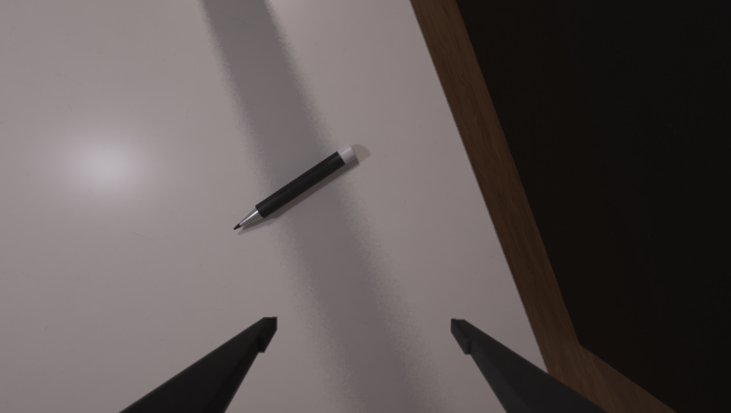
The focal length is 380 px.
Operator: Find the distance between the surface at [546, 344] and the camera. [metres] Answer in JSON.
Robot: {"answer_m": 1.096}
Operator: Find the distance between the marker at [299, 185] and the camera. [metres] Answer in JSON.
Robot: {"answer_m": 0.388}
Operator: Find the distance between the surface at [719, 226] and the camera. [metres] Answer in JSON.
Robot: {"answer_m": 0.523}
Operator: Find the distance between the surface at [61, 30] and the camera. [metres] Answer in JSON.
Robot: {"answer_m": 0.377}
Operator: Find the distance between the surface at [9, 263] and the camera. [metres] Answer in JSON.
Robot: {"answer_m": 0.391}
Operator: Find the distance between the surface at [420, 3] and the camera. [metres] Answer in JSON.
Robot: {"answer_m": 0.998}
